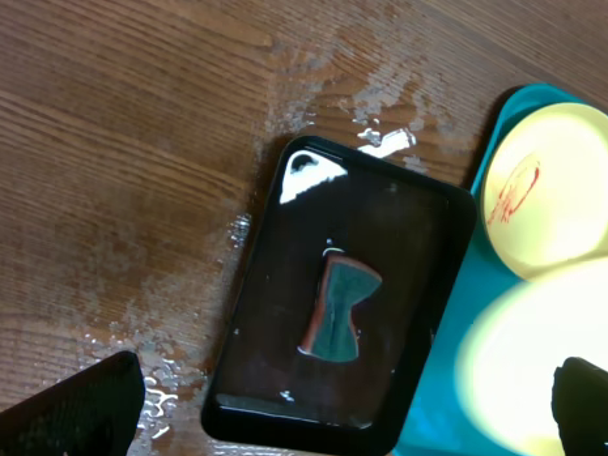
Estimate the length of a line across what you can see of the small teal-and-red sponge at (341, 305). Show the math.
True size: about 10.2 cm
Edge pixels: (327, 360), (354, 260)
Size in pixels = sqrt((354 - 327)^2 + (360 - 260)^2) = 104 px
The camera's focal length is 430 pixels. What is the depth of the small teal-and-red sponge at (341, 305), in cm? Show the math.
Distance = focal length * true size / size in pixels = 430 * 10.2 / 104 = 42.2 cm
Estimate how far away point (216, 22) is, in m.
0.344
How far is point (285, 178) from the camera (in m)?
0.373
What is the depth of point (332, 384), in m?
0.417
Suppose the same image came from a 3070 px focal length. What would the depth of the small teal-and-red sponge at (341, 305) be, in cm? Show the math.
Distance = focal length * true size / size in pixels = 3070 * 10.2 / 104 = 301.1 cm
